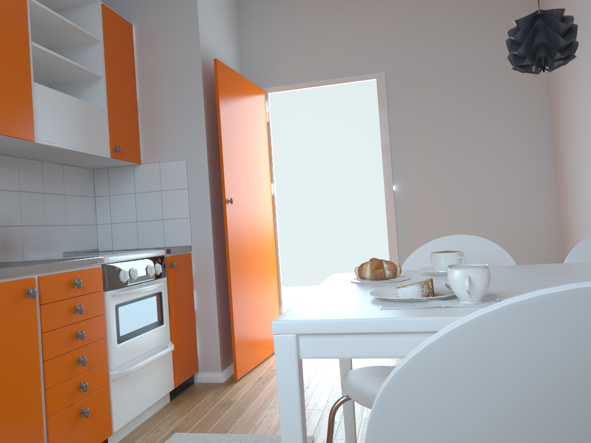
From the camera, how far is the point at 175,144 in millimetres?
3289

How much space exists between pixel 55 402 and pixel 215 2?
9.19ft

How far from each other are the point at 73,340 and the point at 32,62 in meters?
1.32

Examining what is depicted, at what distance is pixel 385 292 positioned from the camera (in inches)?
44.5

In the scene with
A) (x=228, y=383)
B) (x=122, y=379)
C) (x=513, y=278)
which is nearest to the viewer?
(x=513, y=278)

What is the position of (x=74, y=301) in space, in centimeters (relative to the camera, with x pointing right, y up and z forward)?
(-84, -35, 208)

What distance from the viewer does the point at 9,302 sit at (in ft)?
5.71

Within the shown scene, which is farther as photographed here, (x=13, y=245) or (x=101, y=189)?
(x=101, y=189)

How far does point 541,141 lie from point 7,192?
343 cm

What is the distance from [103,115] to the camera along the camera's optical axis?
117 inches

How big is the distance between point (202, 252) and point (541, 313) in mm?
2881

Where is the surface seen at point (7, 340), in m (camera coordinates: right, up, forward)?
(-0.92, -0.42, 1.72)

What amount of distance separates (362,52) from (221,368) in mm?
2530

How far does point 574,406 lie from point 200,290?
288cm

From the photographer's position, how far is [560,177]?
138 inches

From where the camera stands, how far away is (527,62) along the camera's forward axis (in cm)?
132

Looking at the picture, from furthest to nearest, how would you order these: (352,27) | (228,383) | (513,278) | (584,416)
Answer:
1. (352,27)
2. (228,383)
3. (513,278)
4. (584,416)

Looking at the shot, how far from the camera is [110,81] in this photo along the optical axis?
304 centimetres

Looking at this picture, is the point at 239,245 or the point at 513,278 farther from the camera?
the point at 239,245

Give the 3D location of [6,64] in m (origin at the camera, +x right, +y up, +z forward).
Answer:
(-1.20, 0.66, 2.23)

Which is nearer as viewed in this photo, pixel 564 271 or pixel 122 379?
pixel 564 271

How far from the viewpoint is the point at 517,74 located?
3.66m

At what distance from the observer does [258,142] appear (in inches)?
150
